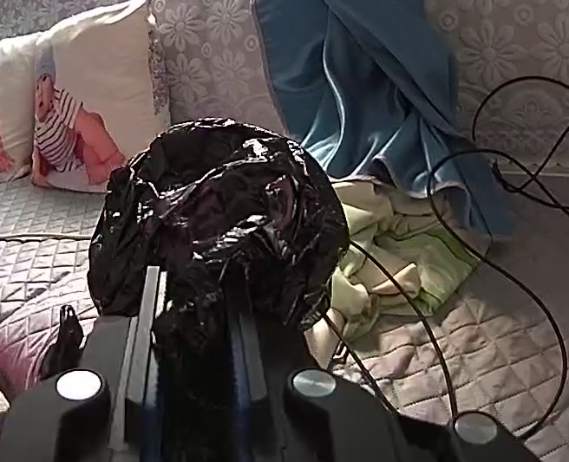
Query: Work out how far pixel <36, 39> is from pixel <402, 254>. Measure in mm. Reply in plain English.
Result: approx 1056 millimetres
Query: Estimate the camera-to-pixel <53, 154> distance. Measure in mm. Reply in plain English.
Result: Somewhere near 1038 millimetres.
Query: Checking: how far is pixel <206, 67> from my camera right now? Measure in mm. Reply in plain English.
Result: Approximately 990 millimetres.
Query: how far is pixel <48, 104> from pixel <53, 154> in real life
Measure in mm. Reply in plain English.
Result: Straight line: 112 millimetres.
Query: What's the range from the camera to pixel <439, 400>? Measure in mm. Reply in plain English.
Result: The depth is 437 millimetres.
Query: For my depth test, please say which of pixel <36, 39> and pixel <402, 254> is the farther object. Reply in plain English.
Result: It's pixel <36, 39>.
